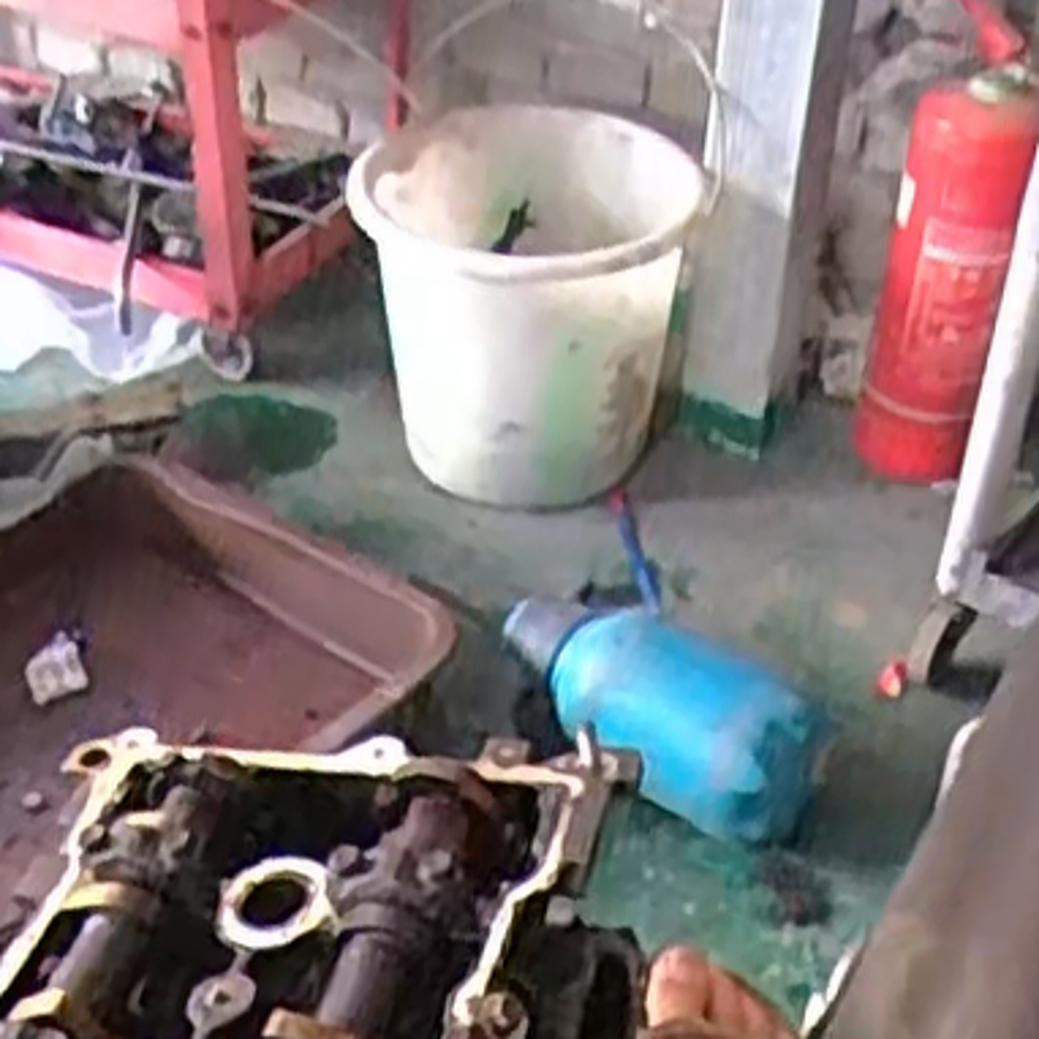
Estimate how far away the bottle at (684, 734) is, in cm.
138.6
